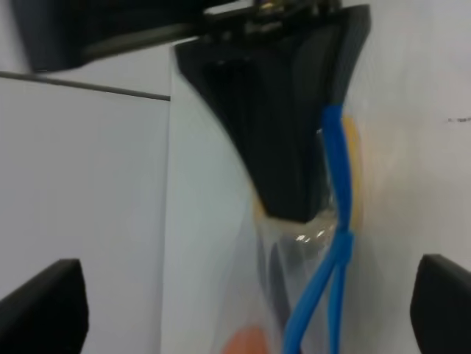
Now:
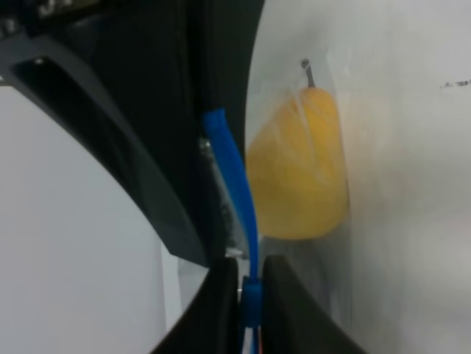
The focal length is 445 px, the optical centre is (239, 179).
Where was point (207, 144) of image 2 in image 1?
[320, 131]
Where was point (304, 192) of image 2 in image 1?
hidden
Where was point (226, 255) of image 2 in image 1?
[316, 215]
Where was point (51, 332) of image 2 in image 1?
hidden
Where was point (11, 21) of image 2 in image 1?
[225, 34]
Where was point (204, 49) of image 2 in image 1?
[336, 65]
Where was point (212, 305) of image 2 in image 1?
on the gripper
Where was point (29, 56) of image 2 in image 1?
[226, 57]
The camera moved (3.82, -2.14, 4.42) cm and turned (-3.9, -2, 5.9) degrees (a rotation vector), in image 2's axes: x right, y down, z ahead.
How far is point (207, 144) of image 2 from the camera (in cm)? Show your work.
Match in image 1: (320, 131)
Lens distortion: small
Without the rotation = (320, 131) rotated by (3.9, 2, -5.9) degrees = (330, 91)
Shift in x = 330 - 207 = 123 px
Pixels from centre = 330 - 239 = 91 px
Depth = (focal length · move right - pixels from centre · move ahead) / shift = (445 · 3.82 - 91 · 4.42) / 123 = (1699.9 - 402.22) / 123 = 1297.68 / 123 = 10.6 cm
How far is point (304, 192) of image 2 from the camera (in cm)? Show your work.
Match in image 1: hidden, so can't triangulate
Depth ≈ 23.0 cm
